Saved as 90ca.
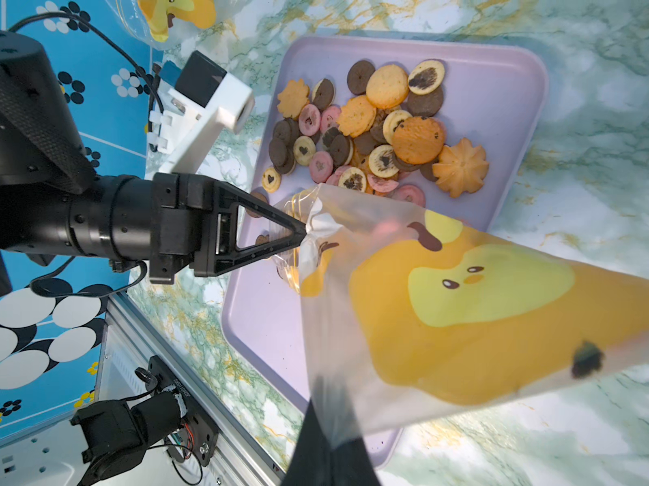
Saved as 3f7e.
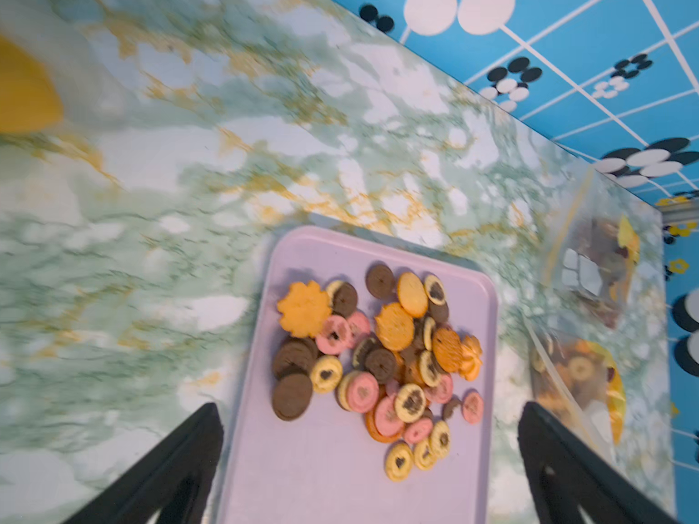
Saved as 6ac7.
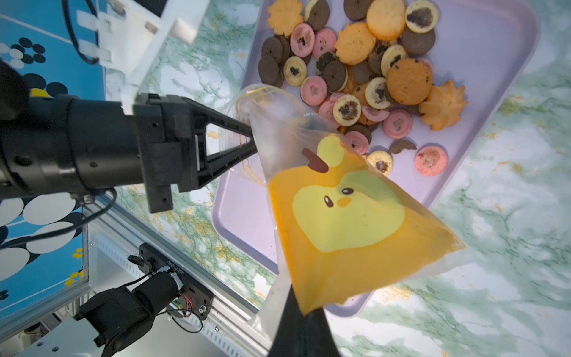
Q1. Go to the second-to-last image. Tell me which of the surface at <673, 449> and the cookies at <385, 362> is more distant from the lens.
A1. The surface at <673, 449>

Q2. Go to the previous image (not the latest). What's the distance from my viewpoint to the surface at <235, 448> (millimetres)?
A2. 240 mm

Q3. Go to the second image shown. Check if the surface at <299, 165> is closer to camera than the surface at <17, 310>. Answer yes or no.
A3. No

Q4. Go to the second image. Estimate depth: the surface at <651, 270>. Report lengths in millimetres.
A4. 596 mm

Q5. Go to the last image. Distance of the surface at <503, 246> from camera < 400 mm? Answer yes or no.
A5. Yes

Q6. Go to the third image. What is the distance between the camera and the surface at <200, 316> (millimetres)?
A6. 413 mm

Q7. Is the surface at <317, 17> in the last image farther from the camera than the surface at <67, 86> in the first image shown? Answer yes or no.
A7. No

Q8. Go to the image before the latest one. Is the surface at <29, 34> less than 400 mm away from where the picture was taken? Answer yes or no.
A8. Yes

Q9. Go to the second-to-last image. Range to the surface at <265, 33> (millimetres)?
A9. 274 mm

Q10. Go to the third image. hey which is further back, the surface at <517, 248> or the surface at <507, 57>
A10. The surface at <517, 248>

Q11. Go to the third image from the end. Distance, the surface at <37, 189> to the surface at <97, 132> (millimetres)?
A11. 434 mm

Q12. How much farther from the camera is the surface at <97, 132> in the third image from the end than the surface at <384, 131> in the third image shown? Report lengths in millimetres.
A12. 268 mm

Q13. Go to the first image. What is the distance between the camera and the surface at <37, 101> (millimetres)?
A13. 139 mm

